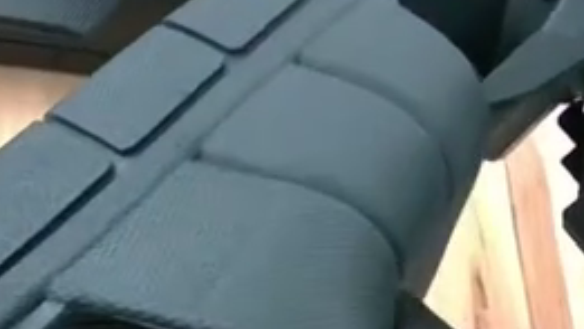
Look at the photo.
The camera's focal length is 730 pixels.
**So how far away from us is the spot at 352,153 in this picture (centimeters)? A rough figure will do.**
11cm

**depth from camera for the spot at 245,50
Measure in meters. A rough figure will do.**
0.12m

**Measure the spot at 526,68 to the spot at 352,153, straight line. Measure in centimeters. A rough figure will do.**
7cm

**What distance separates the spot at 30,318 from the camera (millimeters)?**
85mm

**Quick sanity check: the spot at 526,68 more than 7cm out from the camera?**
yes

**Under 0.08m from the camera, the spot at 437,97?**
no

